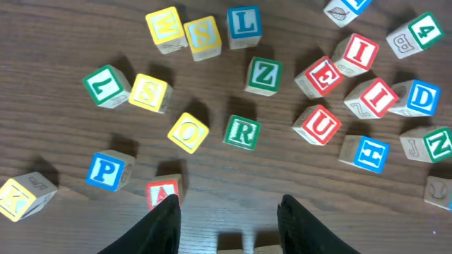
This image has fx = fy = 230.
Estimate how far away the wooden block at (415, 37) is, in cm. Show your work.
True size ≈ 3.1 cm
Endpoints: (408, 22), (422, 50)
Size in the image = √((422 - 408)² + (50 - 22)²) = 31 px
Depth = focal length · true size / size in the image = 230 · 3.1 / 31 = 23.0 cm
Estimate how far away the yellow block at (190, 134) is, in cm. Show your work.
True size ≈ 3.1 cm
Endpoints: (175, 123), (201, 142)
Size in the image = √((201 - 175)² + (142 - 123)²) = 32 px
Depth = focal length · true size / size in the image = 230 · 3.1 / 32 = 22.3 cm
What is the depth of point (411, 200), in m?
0.26
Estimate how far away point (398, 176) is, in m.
0.26
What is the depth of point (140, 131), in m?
0.24
